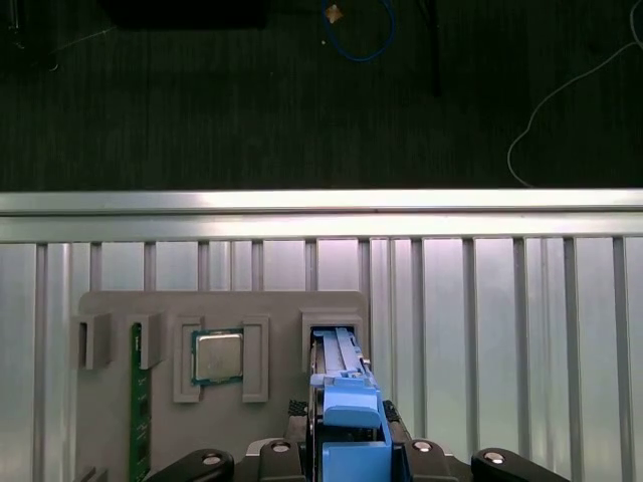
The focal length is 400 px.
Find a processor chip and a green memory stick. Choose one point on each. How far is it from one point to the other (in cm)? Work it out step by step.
Processor chip: at (217, 350), depth ≈ 27.3 cm
Green memory stick: at (139, 397), depth ≈ 26.3 cm
Difference in the image plane ≈ 5.8 cm
Depth difference = 27.3 - 26.3 = 1.0 cm
Total distance = √(difference in the image plane² + depth difference²) = √(5.8² + 1.0²) = 5.9 cm
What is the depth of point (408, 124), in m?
1.127
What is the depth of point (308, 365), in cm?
26.2
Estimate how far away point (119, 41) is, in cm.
110.3
